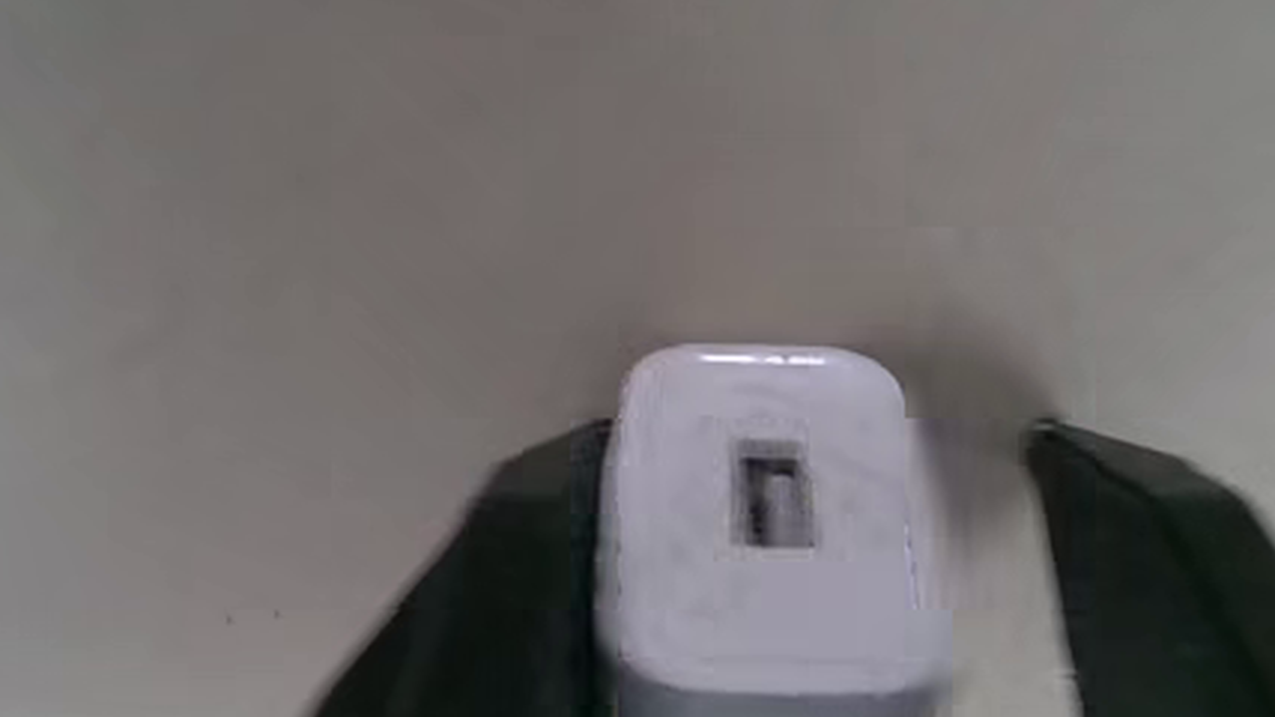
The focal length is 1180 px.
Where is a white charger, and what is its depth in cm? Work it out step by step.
Position in the image: (777, 640)
Edges: (619, 711), (933, 711)
Span in pixels = 933 - 619 = 314 px
Physical span ~ 2.1 cm
Distance = focal length * physical span / span in pixels = 1180 * 2.1 / 314 = 7.9 cm
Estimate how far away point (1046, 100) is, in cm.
8.5
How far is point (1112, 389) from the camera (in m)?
0.10
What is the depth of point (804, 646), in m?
0.08
